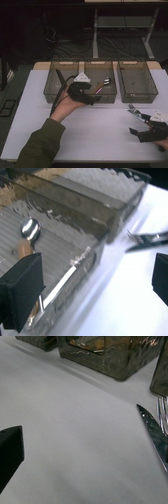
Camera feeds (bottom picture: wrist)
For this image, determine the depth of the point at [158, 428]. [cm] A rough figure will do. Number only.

16

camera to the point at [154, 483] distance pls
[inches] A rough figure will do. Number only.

5

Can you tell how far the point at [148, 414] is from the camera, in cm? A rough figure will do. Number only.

18

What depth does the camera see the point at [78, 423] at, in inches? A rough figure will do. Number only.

7

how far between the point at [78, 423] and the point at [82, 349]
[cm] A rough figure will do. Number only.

13

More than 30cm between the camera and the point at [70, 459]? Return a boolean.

false

